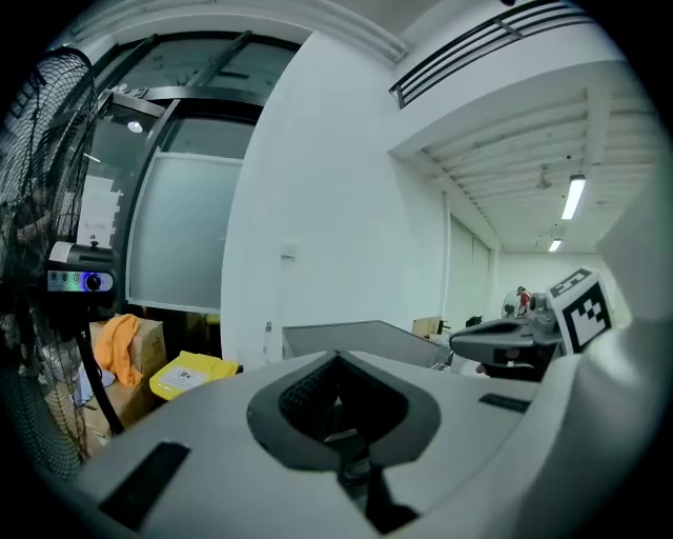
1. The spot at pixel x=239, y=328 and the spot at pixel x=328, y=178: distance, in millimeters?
Around 1149 millimeters, point to point.
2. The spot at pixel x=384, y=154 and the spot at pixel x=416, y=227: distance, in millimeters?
Around 826 millimeters, point to point.
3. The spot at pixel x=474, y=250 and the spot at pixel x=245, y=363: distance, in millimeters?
Around 4593 millimeters, point to point.
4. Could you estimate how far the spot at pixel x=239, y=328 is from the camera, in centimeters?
80.5 centimeters.
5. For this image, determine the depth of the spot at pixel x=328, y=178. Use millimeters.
1043 millimeters or so.
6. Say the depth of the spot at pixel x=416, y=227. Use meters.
It's 1.553 meters away.
